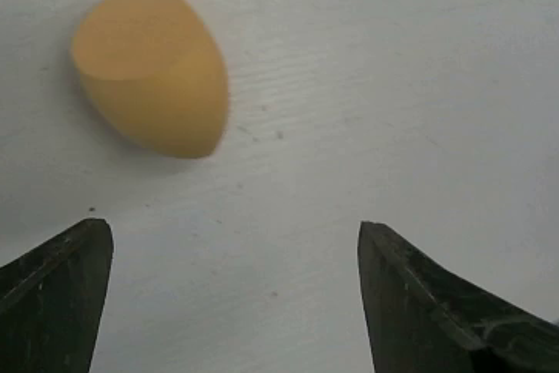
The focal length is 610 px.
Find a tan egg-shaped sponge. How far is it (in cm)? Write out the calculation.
Location: (147, 56)
Edges: (106, 0), (208, 154)
Span in the image = sqrt((208 - 106)**2 + (154 - 0)**2) = 185 px
Actual span ~ 5.5 cm
Depth = focal length * actual span / span in the image = 610 * 5.5 / 185 = 18.1 cm
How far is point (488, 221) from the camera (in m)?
0.269
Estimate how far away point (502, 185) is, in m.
0.266
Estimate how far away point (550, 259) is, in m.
0.290
